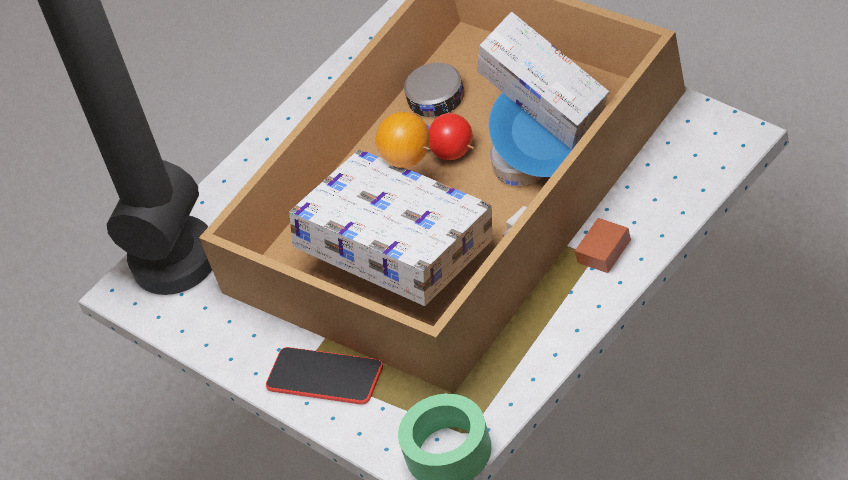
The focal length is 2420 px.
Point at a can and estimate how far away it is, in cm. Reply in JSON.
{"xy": [434, 89], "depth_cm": 350.8}
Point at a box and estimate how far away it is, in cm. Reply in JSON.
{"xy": [541, 80], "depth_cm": 329.4}
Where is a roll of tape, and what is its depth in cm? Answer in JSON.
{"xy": [435, 420], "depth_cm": 313.2}
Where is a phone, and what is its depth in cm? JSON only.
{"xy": [324, 375], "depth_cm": 323.7}
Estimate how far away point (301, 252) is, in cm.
339.9
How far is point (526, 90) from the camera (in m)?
3.313
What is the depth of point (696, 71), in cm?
438.6
